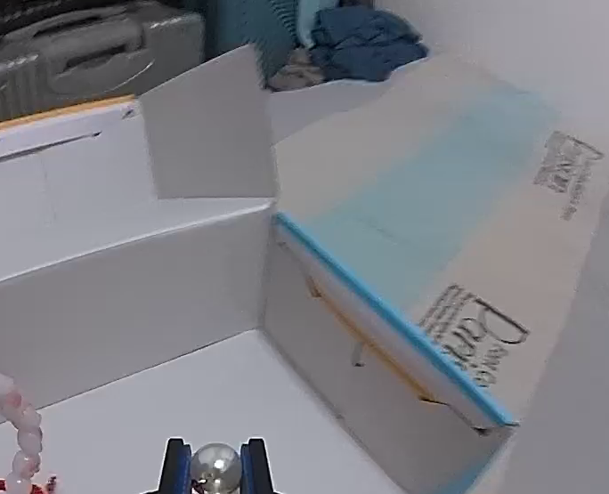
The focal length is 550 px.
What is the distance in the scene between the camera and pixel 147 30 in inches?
30.11

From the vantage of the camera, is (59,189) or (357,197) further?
(357,197)

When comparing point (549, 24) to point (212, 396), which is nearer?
point (212, 396)

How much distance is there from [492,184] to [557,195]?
0.414ft

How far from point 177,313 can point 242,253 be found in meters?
0.07

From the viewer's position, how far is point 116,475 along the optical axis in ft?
1.07

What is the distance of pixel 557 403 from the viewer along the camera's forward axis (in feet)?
1.54

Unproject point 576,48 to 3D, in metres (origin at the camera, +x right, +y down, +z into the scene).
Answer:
(0.576, -0.426, 0.997)

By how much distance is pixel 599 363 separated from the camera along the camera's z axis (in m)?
0.53

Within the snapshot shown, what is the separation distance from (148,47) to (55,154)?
334mm

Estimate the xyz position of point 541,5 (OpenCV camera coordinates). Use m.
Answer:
(0.509, -0.514, 0.999)

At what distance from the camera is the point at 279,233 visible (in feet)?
1.33

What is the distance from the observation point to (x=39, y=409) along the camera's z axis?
35.6 cm

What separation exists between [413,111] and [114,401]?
0.77 m

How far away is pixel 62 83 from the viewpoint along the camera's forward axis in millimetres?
671

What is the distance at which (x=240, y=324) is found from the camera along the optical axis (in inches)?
17.73

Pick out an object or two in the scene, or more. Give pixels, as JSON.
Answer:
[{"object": "pink-and-white bead bracelet", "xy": [27, 429]}]

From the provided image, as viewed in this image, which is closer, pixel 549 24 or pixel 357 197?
pixel 357 197
